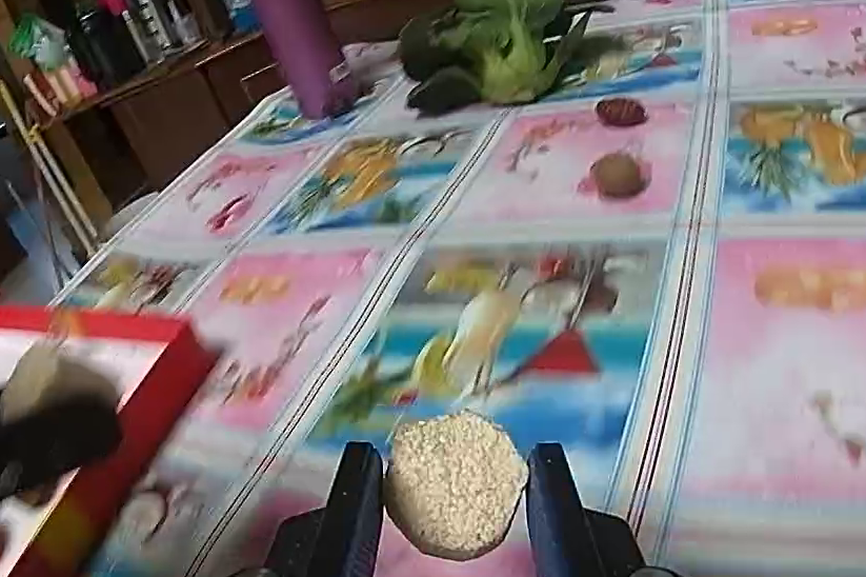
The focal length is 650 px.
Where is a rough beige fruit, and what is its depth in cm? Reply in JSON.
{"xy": [458, 472], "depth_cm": 11.5}
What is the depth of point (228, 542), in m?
0.213
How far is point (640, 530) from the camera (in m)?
0.172
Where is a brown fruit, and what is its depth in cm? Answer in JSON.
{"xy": [616, 177], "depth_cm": 29.8}
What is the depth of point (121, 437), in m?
0.145
